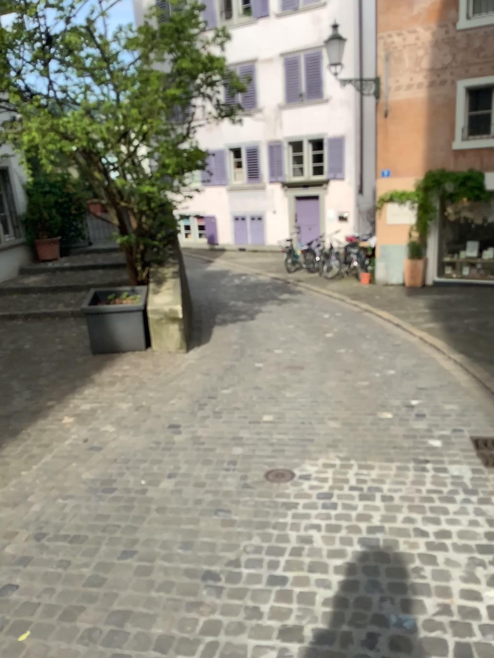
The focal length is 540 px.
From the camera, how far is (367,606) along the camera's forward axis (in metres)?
2.10

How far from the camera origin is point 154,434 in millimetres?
3945

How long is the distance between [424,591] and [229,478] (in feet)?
4.39

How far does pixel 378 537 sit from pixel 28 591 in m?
1.58

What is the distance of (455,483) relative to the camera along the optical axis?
3.00 metres

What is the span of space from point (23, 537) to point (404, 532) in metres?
1.88

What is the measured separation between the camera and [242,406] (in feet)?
14.7

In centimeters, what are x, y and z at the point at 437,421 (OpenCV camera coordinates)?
(139, 73, 392)

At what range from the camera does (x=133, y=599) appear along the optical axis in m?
2.22

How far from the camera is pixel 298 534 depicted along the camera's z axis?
8.54 ft

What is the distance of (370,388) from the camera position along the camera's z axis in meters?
4.77

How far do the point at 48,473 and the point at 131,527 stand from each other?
95 centimetres

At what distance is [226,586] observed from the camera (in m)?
2.27

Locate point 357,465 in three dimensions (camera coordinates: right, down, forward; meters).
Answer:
(0.68, 0.88, 3.29)

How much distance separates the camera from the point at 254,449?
360 cm

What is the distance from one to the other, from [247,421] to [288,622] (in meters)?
2.12

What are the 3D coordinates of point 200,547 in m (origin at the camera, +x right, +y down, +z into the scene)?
(-0.21, 1.07, 2.54)
